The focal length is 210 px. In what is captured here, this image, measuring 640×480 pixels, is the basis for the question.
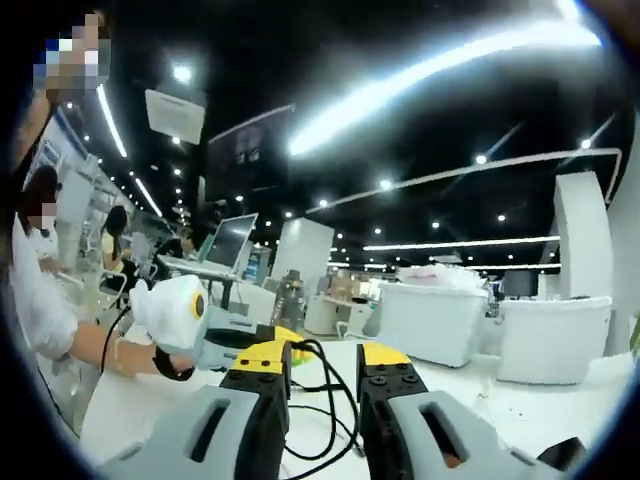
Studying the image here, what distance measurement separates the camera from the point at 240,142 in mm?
826

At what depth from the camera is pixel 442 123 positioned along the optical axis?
1.964 metres

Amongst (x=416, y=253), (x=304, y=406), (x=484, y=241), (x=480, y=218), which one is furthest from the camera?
(x=416, y=253)

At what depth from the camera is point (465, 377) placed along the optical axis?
1.433 feet

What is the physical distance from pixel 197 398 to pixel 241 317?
20.2 cm

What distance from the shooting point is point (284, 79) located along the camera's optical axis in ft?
5.685

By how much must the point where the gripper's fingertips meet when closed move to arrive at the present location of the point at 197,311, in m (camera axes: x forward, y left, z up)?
(0.036, 0.136, -0.011)

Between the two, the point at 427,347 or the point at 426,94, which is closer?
the point at 427,347

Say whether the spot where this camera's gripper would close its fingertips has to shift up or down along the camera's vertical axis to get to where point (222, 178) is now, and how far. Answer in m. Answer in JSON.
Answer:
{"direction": "up", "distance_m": 0.361}

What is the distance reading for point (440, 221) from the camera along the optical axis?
411.5cm

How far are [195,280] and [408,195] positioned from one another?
13.033 feet

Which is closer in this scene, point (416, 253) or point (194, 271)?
point (194, 271)

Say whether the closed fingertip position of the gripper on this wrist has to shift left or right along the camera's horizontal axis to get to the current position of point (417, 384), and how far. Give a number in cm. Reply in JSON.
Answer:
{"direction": "right", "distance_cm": 2.1}

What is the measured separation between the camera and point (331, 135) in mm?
2755

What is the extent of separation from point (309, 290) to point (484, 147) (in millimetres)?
4624

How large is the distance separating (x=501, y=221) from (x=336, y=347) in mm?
4432

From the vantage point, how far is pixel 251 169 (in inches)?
31.61

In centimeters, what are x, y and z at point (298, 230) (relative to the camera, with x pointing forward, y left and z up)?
(533.6, 78.8, 26.6)

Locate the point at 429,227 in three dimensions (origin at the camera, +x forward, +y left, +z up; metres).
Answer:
(4.483, -2.296, 0.310)

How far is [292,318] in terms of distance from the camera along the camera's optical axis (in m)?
0.522

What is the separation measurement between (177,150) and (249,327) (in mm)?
4196

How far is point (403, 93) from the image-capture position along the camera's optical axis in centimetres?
177.9

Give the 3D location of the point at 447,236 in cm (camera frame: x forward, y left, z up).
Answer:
(457.8, -286.2, 10.9)

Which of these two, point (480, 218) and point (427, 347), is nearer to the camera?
point (427, 347)

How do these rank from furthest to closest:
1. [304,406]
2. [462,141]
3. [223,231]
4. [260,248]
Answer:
1. [260,248]
2. [462,141]
3. [223,231]
4. [304,406]

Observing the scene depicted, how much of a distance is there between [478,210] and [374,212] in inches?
89.55

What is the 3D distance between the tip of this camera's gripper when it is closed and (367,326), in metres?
2.186
